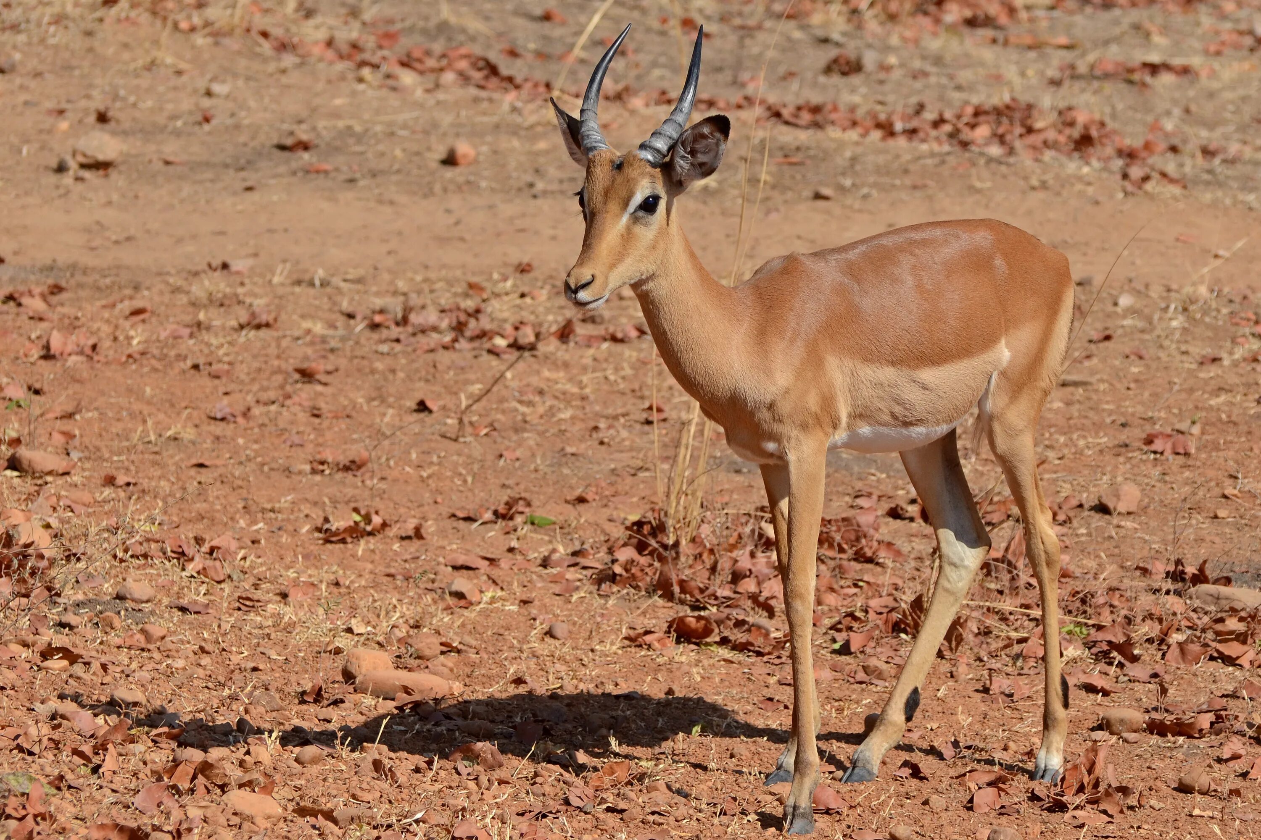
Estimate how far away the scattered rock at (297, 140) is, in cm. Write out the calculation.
Edge pixels: (278, 140), (315, 145)
Physical size: about 31.4 cm
Size in pixels = sqrt((315 - 278)^2 + (145 - 140)^2) = 37 px
Focal length: about 2850 px
Distance from the camera = focal length * physical size / size in pixels = 2850 * 31.4 / 37 = 2418.6 cm
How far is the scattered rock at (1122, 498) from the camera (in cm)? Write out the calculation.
Edge pixels: (1100, 498), (1140, 498)
Physical size: about 19.8 cm
Size in pixels = 1140 - 1100 = 40 px
Distance from the camera = focal length * physical size / size in pixels = 2850 * 19.8 / 40 = 1410.8 cm
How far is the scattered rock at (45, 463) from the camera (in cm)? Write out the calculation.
Edge pixels: (9, 458), (73, 469)
Physical size: about 31.0 cm
Size in pixels = sqrt((73 - 9)^2 + (469 - 458)^2) = 65 px
Distance from the camera = focal length * physical size / size in pixels = 2850 * 31.0 / 65 = 1359.2 cm
